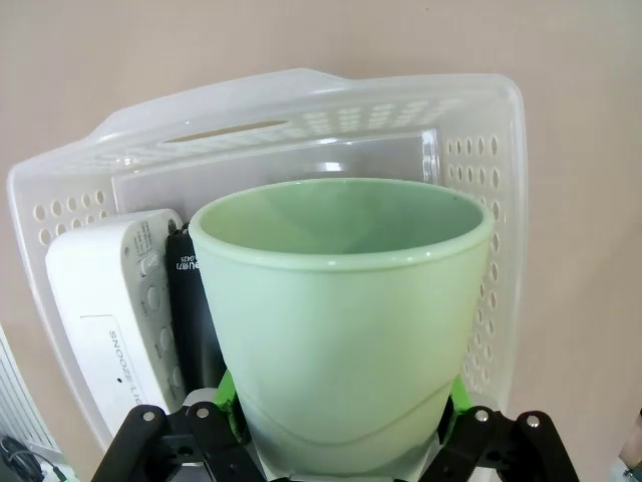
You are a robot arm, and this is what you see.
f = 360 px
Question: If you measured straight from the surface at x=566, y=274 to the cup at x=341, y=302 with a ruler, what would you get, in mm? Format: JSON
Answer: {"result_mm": 197}

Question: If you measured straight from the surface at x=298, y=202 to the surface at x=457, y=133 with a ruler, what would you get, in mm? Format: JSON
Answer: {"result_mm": 77}

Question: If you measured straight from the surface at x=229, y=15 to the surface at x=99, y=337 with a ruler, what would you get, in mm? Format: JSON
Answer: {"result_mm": 178}

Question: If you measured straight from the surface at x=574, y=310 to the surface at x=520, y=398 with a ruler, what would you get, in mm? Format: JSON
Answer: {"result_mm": 72}

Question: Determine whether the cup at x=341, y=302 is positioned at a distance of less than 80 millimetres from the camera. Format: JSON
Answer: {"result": true}

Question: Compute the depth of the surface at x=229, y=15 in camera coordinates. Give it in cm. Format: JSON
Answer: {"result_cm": 16.7}

